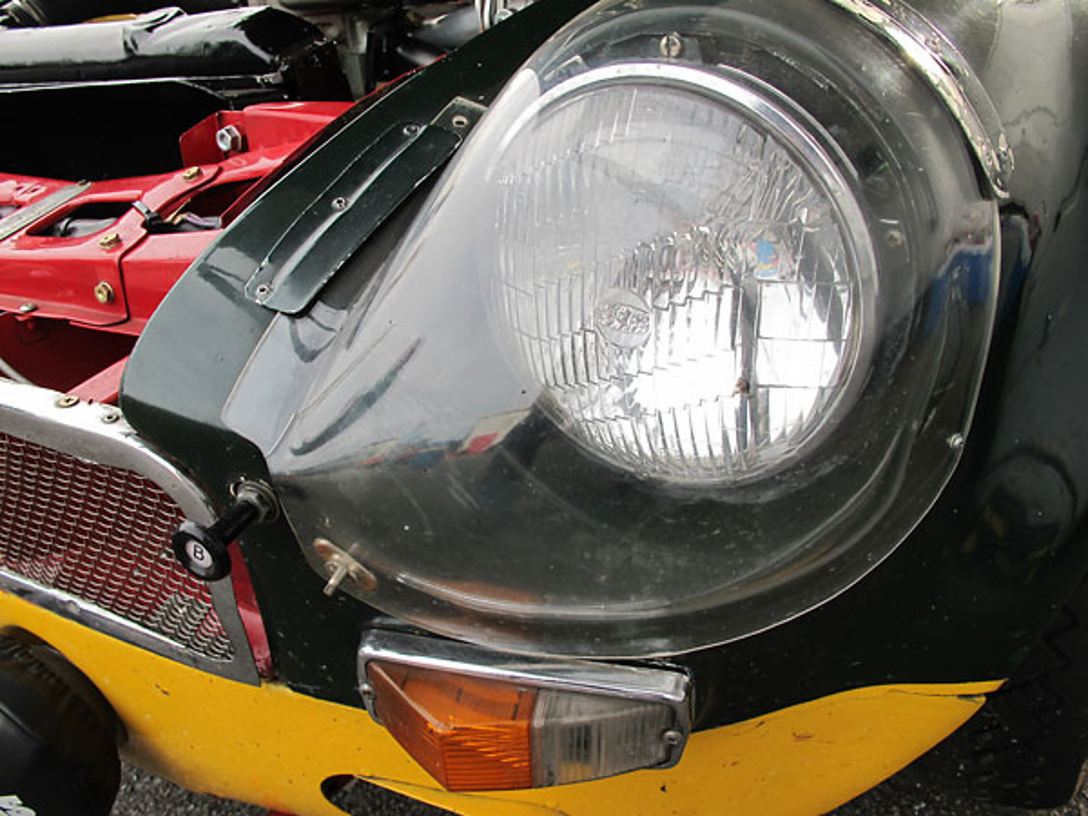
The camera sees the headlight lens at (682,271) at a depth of fifty-three centimetres.
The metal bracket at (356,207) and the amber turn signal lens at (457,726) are twenty-three centimetres apart.
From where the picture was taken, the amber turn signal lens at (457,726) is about sixty centimetres away.
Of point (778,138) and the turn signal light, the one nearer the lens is point (778,138).
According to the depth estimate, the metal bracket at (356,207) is sixty-three centimetres from the camera.
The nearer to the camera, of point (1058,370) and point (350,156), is point (1058,370).
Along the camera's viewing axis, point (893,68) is fifty-two centimetres out.
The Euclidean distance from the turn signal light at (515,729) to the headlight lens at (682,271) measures twenty-one centimetres.
